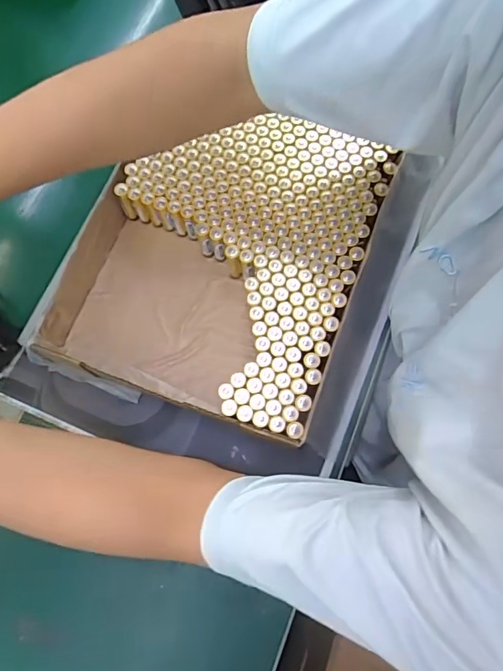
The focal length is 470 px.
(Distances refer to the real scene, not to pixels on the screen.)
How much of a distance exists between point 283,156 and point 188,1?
225 millimetres

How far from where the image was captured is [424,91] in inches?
11.48

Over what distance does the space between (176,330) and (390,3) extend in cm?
31.2

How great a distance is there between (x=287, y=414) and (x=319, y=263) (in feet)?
0.460

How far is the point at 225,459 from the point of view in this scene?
43.4 centimetres

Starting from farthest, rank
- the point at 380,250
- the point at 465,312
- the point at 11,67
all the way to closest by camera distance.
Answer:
the point at 11,67 → the point at 380,250 → the point at 465,312

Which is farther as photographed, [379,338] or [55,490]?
[379,338]

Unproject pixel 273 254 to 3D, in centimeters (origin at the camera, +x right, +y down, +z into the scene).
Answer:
(2.0, -7.4, 43.6)

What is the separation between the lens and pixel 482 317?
11.13 inches

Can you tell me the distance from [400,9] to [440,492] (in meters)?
0.275

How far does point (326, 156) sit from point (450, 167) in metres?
0.165

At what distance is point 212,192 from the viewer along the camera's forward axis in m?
0.459

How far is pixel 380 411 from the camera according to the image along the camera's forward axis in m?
0.520

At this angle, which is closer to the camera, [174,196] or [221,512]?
[221,512]

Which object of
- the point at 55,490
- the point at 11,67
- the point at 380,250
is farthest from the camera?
the point at 11,67

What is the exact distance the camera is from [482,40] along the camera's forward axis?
0.252 metres

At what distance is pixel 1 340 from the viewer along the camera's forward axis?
0.466 metres

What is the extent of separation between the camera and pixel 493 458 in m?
0.251

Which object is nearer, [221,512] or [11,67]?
[221,512]

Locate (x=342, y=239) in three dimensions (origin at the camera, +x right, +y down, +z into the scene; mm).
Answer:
(85, -89, 438)

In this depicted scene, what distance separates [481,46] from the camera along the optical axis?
0.255 m

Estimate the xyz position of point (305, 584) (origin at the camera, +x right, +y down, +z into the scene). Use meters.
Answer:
(0.031, 0.145, 0.275)

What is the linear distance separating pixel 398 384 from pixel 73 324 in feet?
1.021
